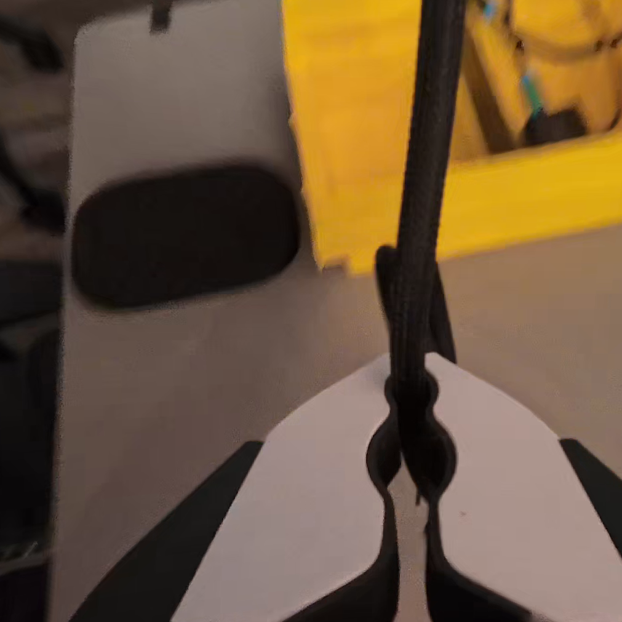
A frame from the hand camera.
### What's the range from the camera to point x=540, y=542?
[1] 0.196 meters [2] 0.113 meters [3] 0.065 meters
3

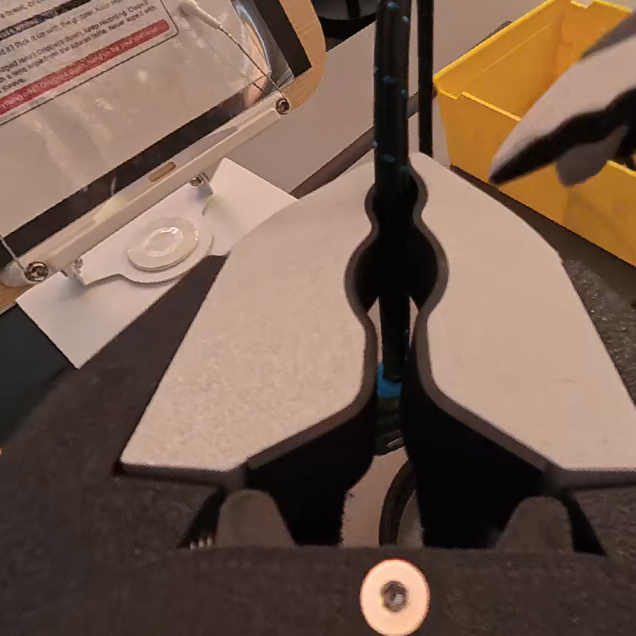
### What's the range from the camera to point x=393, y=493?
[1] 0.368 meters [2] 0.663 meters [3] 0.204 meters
1

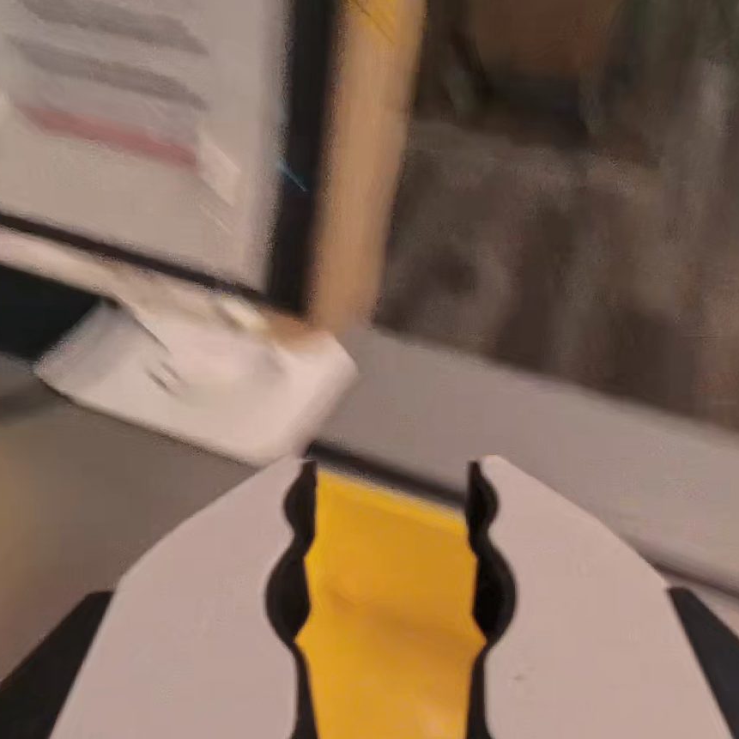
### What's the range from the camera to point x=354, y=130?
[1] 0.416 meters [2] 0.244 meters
1

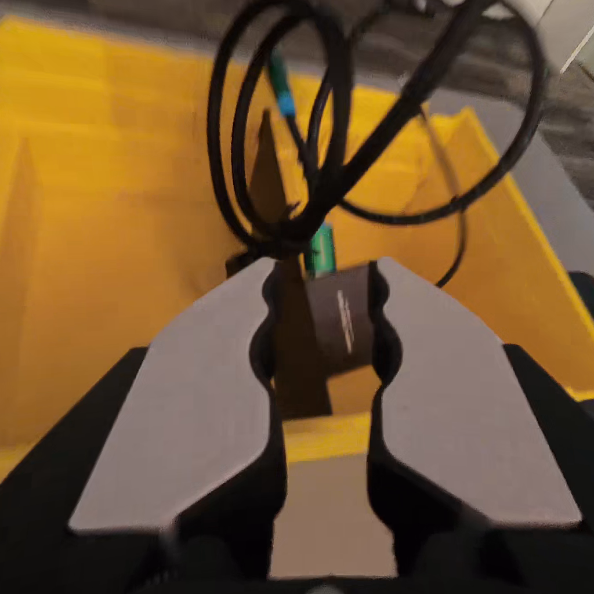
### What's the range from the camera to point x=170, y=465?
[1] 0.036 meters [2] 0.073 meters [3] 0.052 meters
2

